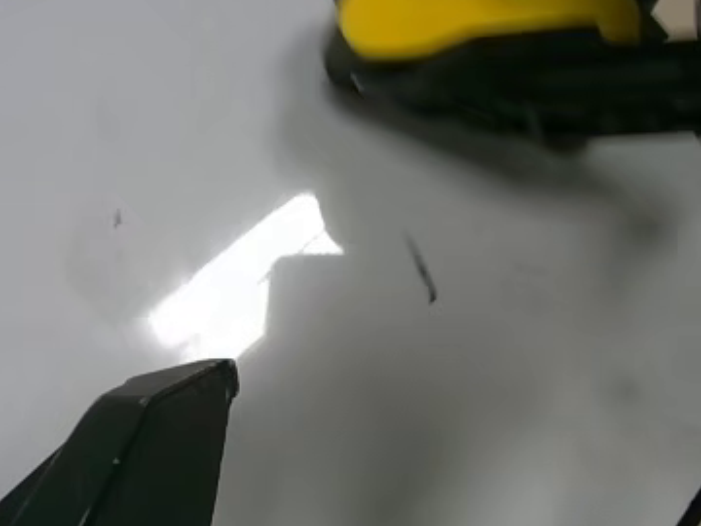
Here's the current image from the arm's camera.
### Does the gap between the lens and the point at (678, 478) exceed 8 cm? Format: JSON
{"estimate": true}

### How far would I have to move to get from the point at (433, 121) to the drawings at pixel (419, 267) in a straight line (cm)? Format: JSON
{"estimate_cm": 4.0}

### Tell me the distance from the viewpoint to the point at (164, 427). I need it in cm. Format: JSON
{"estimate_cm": 8.0}

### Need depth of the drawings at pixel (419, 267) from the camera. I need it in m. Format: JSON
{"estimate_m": 0.174}

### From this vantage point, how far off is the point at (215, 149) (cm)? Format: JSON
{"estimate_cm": 16.9}

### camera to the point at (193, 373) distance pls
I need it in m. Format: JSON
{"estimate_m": 0.096}

